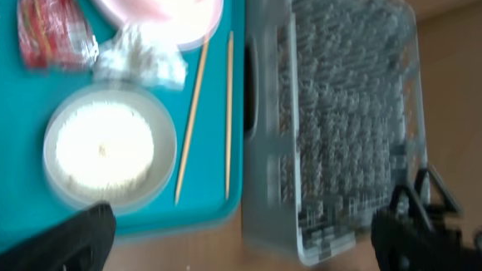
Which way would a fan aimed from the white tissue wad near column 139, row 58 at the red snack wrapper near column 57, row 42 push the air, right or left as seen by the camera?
Left.
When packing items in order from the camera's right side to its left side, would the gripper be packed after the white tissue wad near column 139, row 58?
No.
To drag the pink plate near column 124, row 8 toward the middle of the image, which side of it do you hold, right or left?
Right.
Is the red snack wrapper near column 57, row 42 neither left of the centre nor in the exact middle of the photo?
No.
